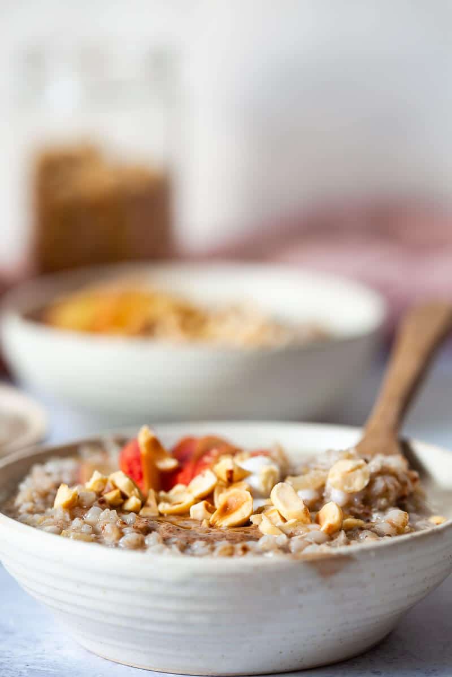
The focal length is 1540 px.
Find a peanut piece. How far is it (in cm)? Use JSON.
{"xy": [233, 508], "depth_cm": 42.8}
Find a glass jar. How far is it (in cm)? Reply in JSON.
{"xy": [92, 153], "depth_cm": 91.2}
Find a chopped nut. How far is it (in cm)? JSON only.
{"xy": [153, 459], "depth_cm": 46.1}
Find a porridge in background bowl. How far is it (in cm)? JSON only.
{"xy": [172, 317], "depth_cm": 68.5}
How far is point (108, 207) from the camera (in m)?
0.874
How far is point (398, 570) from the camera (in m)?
0.394
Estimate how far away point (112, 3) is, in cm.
114.1
